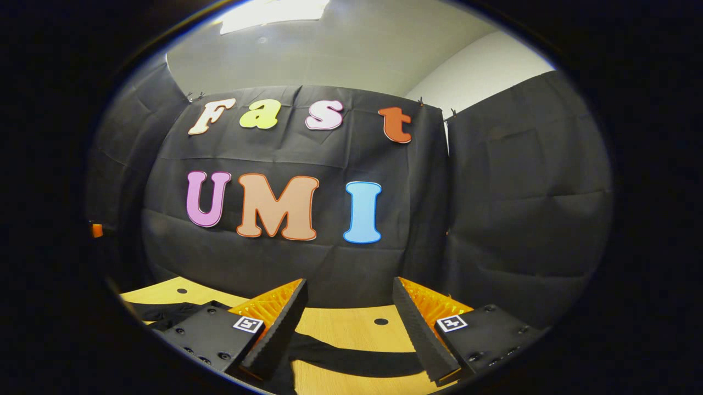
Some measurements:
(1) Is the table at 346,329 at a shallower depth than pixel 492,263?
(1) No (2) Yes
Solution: (2)
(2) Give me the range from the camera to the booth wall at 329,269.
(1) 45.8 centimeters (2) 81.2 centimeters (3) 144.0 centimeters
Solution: (2)
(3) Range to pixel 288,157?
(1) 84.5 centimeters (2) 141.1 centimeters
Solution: (1)
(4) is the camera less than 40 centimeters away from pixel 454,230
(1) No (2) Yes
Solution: (1)
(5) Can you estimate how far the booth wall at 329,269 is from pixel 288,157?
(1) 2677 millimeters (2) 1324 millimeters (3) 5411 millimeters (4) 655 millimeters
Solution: (4)
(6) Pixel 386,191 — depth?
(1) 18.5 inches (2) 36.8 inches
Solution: (2)
